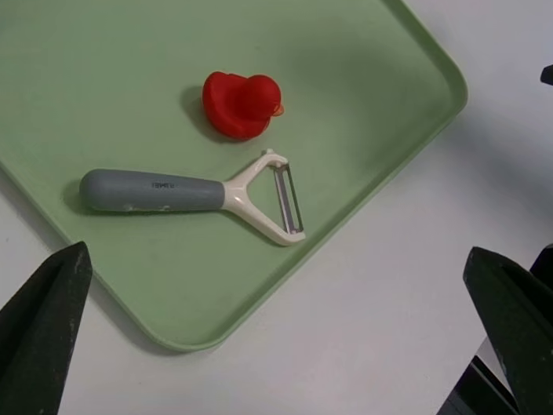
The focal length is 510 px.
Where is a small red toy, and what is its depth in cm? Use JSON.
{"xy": [243, 106], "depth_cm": 32.5}
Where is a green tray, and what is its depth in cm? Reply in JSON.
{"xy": [69, 70], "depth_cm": 31.4}
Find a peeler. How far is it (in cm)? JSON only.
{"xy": [118, 190], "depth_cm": 27.9}
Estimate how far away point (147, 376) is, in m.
0.277
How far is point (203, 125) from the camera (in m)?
0.340
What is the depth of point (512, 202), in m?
0.447
